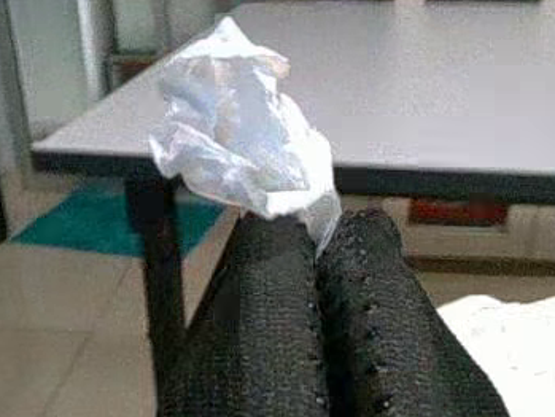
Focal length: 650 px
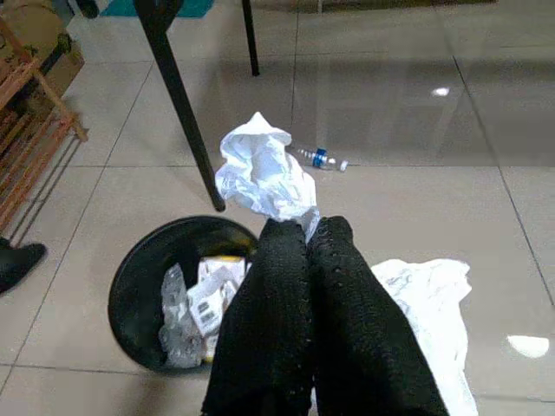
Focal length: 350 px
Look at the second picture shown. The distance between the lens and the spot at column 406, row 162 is 36 inches.
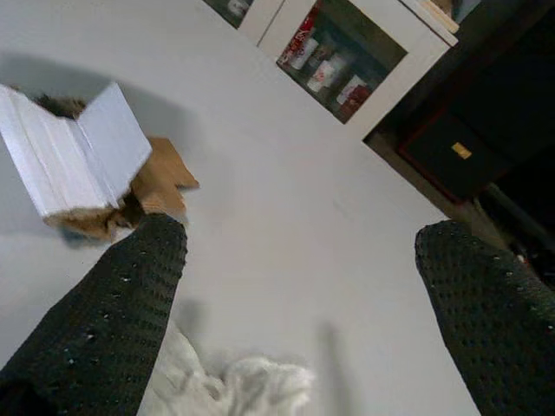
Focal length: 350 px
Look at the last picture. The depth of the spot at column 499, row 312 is 3 inches.
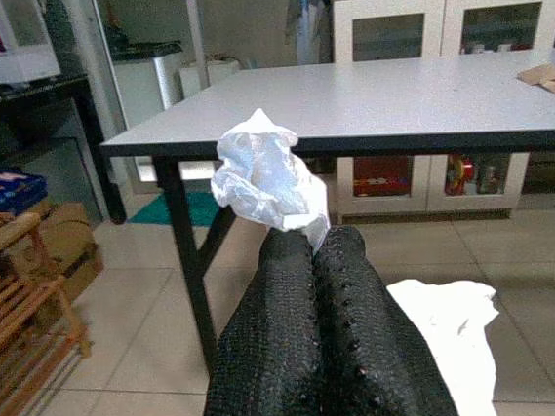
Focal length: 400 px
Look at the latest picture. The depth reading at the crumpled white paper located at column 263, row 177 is 4 inches.
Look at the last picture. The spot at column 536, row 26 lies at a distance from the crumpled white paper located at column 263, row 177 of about 61 inches.
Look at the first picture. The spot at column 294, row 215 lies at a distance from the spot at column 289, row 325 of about 1 inch.
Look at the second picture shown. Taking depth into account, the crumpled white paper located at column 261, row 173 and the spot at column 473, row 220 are 34 inches apart.
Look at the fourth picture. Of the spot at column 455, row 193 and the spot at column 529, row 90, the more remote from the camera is the spot at column 455, row 193.
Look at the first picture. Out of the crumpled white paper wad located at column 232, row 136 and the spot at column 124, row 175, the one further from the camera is the spot at column 124, row 175.
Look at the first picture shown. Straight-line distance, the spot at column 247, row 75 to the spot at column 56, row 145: 15 inches.
